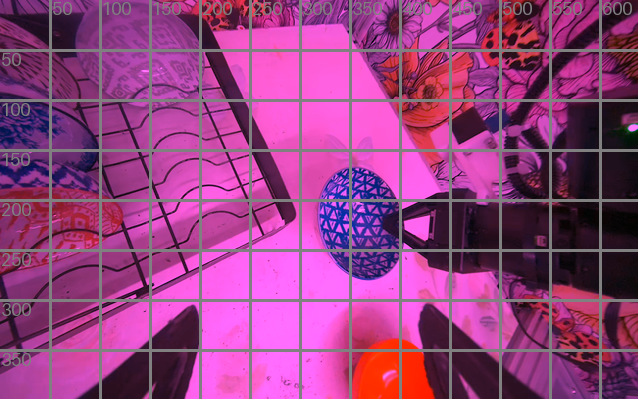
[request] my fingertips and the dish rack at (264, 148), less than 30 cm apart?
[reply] Yes.
